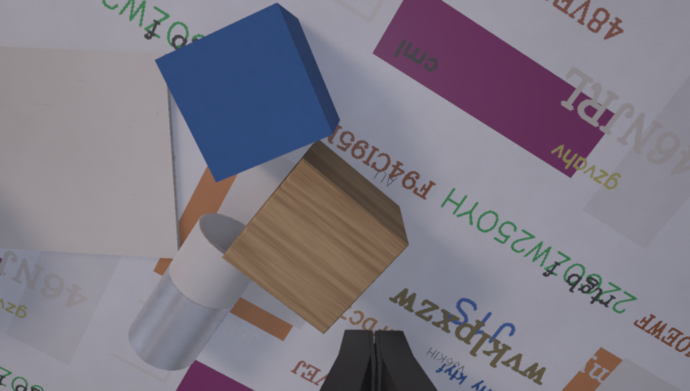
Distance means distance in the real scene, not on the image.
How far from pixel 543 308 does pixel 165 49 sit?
161mm

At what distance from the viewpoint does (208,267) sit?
0.449 ft

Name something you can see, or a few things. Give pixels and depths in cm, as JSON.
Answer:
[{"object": "block", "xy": [320, 238], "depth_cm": 12.1}, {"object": "battery", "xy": [190, 296], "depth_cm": 14.0}]

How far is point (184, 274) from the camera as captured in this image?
140 mm

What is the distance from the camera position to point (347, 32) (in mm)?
141

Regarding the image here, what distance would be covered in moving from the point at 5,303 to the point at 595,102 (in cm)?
22.9

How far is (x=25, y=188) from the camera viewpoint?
0.519 feet

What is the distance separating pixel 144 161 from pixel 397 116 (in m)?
0.089

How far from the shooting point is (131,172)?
0.155 m

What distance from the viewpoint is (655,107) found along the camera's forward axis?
0.143m

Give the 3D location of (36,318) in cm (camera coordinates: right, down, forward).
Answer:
(-12.3, 4.9, 17.5)

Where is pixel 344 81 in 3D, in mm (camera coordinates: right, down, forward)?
(0, -37, 145)

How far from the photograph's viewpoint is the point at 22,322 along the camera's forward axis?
0.176 m

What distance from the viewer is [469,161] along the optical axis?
150 mm
